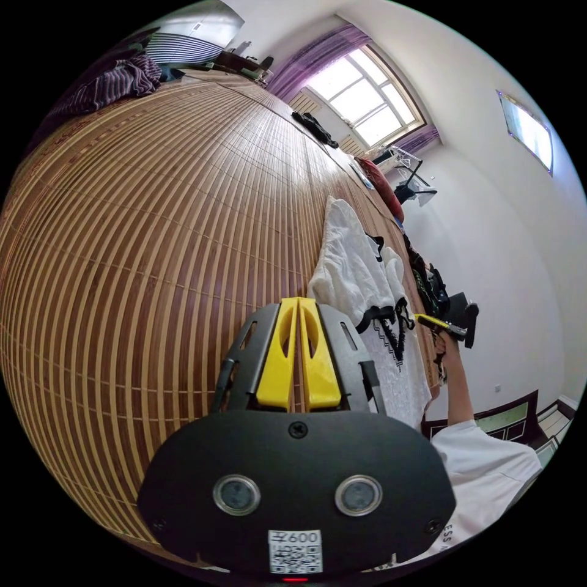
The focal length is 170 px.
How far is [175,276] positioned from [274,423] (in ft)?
0.510

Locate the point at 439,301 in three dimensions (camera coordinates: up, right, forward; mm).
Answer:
(-21, 1134, 1085)

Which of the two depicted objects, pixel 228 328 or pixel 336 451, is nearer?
pixel 336 451

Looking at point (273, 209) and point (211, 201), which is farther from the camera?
point (273, 209)

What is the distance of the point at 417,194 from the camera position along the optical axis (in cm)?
288.6

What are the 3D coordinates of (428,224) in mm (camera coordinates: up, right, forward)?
(1761, 3088, 3117)

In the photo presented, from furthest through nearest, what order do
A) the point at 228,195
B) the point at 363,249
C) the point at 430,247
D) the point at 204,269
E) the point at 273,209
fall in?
1. the point at 430,247
2. the point at 363,249
3. the point at 273,209
4. the point at 228,195
5. the point at 204,269

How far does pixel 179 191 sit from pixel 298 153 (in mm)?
512

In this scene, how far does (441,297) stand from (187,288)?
1.625 meters

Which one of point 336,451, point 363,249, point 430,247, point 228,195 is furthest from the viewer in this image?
point 430,247

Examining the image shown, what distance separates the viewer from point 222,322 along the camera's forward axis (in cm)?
16.3

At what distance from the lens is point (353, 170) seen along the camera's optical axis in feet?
3.952

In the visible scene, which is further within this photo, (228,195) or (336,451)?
(228,195)

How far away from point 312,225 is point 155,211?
0.300 metres

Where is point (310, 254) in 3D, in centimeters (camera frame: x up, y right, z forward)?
(8.4, 2.6, 31.3)

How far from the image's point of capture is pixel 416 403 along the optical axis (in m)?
0.487

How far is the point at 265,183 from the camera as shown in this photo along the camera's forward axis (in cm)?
29.2

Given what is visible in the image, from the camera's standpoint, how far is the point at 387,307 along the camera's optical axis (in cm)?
38.8

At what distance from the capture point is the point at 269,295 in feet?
0.708

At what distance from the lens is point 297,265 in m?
0.273

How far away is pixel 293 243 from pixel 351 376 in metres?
0.255

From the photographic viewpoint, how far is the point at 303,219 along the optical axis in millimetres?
339

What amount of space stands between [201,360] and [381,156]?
16.227ft
